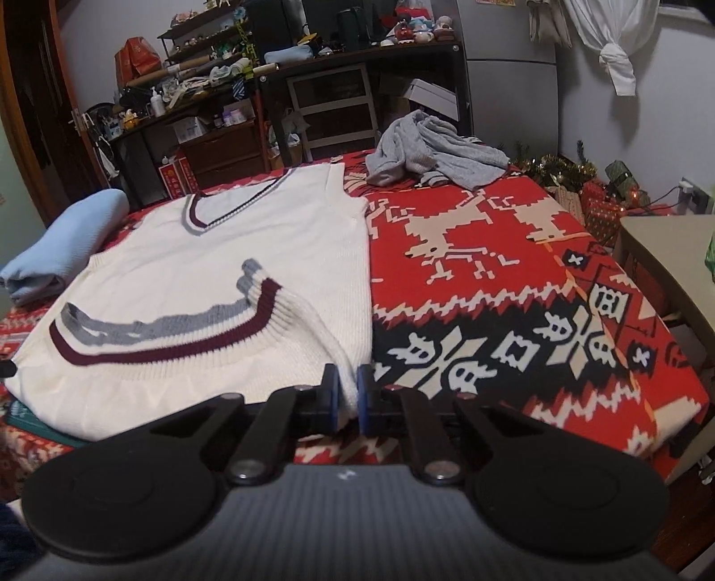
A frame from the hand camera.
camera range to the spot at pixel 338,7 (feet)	4.5
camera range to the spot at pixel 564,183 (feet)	4.0
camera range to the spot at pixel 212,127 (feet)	5.5
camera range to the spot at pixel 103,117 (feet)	5.1
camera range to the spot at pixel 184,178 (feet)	6.1
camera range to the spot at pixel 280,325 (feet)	0.7
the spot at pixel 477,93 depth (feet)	4.1
